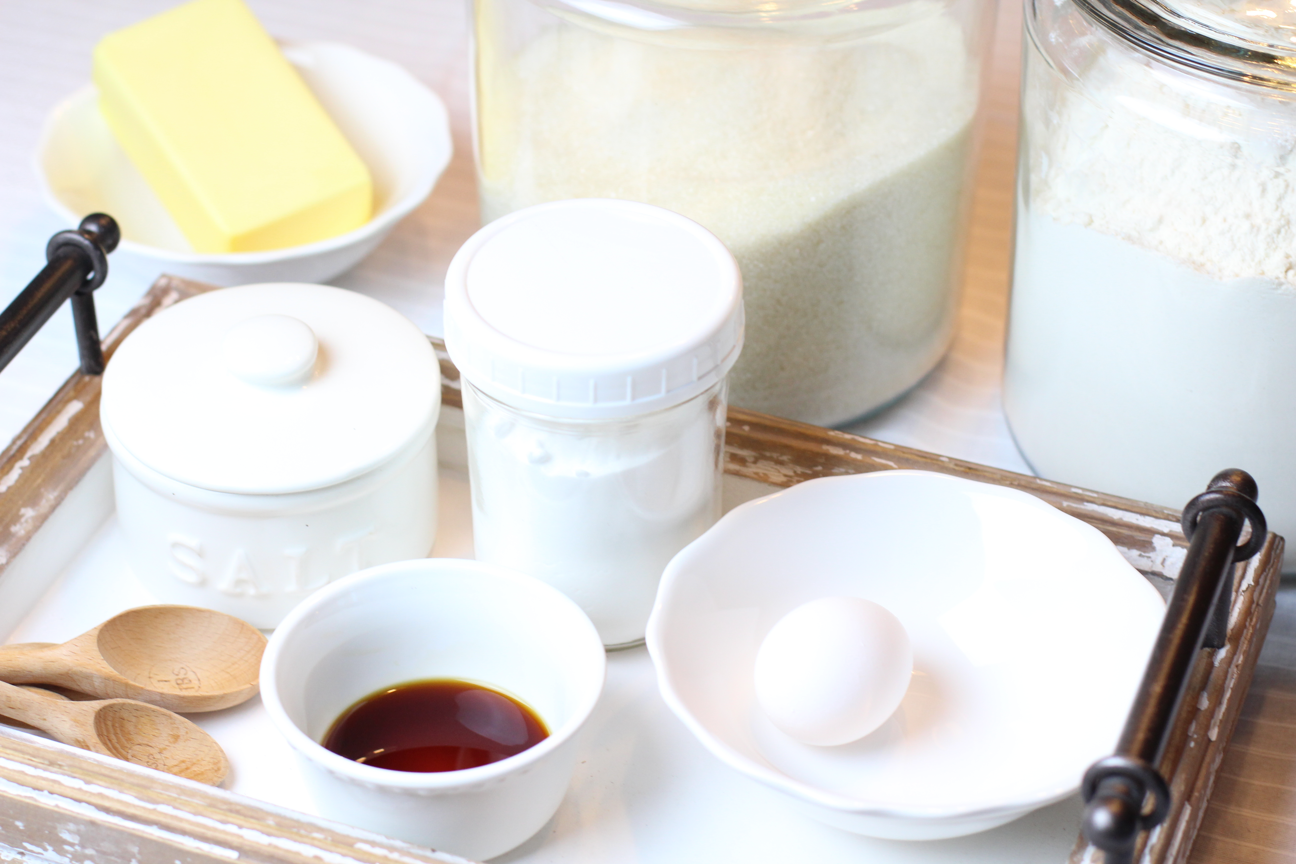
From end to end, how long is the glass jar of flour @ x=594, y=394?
about 135 millimetres
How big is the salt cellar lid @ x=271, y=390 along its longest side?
about 108 millimetres
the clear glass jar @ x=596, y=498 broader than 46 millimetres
yep
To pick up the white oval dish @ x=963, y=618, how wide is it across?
about 153 millimetres
